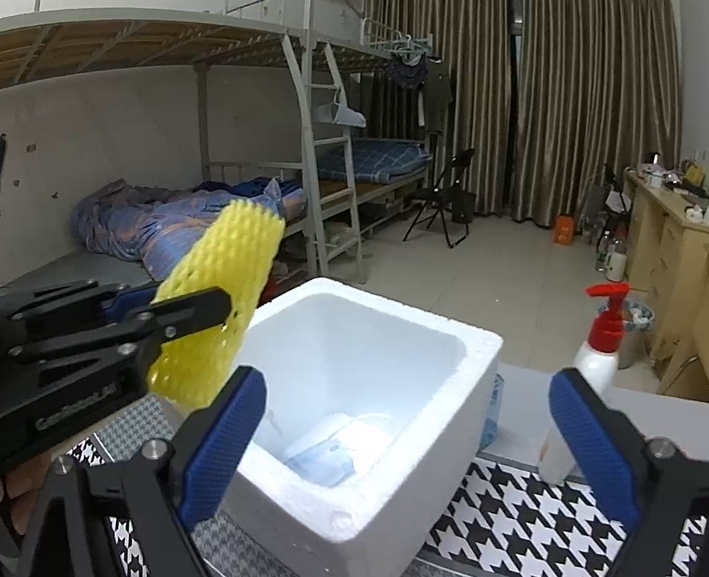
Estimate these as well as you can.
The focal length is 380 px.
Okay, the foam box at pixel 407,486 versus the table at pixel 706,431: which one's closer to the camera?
The foam box

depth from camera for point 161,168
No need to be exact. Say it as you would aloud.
Seven feet

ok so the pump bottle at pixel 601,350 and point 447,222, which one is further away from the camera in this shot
Point 447,222

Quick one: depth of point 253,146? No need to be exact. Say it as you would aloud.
Nine feet

